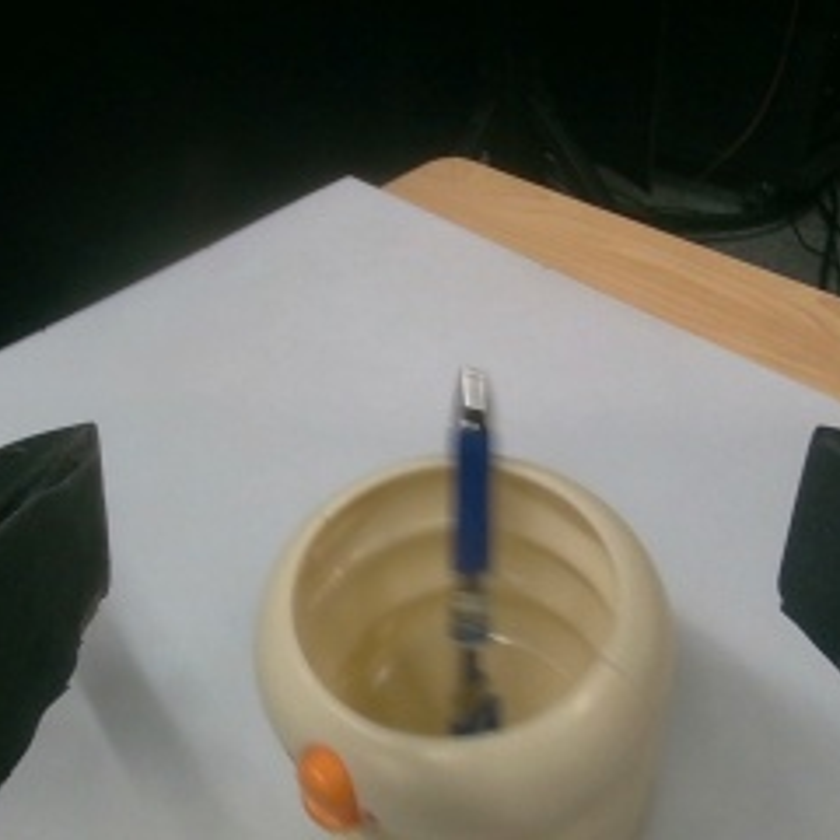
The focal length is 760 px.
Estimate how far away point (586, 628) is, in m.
0.238
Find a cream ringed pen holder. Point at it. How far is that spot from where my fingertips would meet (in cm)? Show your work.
Where the fingertips would meet: at (426, 464), depth ≈ 11.2 cm
Cream ringed pen holder: at (551, 778), depth ≈ 15.5 cm
Forward = object depth − fingertip depth = 15.5 − 11.2 = 4.3 cm
Right of the fingertips ≈ 2.9 cm
Down from the fingertips ≈ 6.7 cm
Total distance = √(forward² + right² + down²) = √(4.3² + 2.9² + 6.7²) = 8.5 cm
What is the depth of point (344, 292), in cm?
46.1
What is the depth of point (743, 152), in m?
1.411
